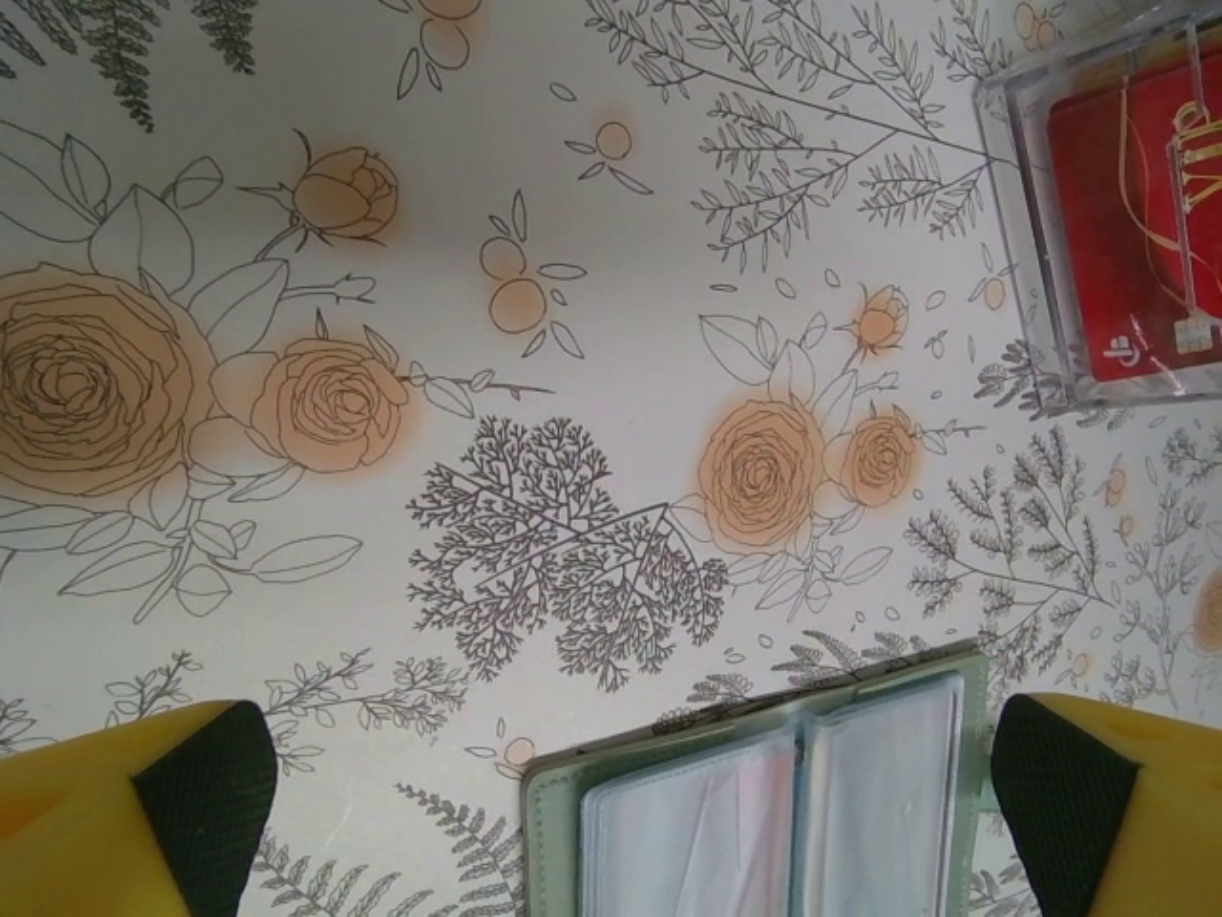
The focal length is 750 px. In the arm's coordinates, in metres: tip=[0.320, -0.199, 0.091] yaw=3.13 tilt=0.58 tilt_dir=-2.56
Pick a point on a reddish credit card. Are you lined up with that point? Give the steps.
Reddish credit card: at (1127, 258)
Spot straight below the gripper: (460, 579)
Offset right in the picture ≈ 0.197 m
Offset up in the picture ≈ 0.072 m
Picture right, in the arm's axes = (cos(yaw), sin(yaw)) = (cos(3.13), sin(3.13)) = (-1.000, 0.012)
Picture up, in the arm's axes = (-sin(yaw), cos(yaw)) = (-0.012, -1.000)
Move = offset right · picture right + offset up · picture up = 0.197 · (-1.000, 0.012) + 0.072 · (-0.012, -1.000) = (-0.198, -0.070) m
New position = tip + move = (0.320, -0.199) + (-0.198, -0.070) = (0.122, -0.269) m
Length of the move = √((-0.198)² + (-0.070)²) = 0.210 m
Lined up (within 0.02 m)? 0.210 ≥ 0.02, so no
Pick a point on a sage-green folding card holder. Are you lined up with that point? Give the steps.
Sage-green folding card holder: at (562, 778)
Spot straight below the gripper: (460, 579)
Offset right in the picture ≈ 0.022 m
Offset up in the picture ≈ -0.053 m
Picture right, in the arm's axes = (cos(yaw), sin(yaw)) = (cos(3.13), sin(3.13)) = (-1.000, 0.012)
Picture up, in the arm's axes = (-sin(yaw), cos(yaw)) = (-0.012, -1.000)
Move = offset right · picture right + offset up · picture up = 0.022 · (-1.000, 0.012) + (-0.053) · (-0.012, -1.000) = (-0.021, 0.053) m
New position = tip + move = (0.320, -0.199) + (-0.021, 0.053) = (0.299, -0.146) m
Length of the move = √((-0.021)² + 0.053²) = 0.057 m
Lined up (within 0.02 m)? 0.057 ≥ 0.02, so no
